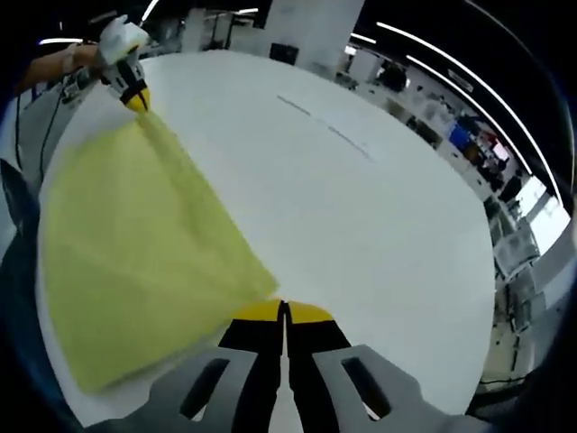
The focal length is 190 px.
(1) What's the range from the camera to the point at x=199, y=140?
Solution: 23.7 centimetres
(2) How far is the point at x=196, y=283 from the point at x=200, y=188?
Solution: 9.4 centimetres
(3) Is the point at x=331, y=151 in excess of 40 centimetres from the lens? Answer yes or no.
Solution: no
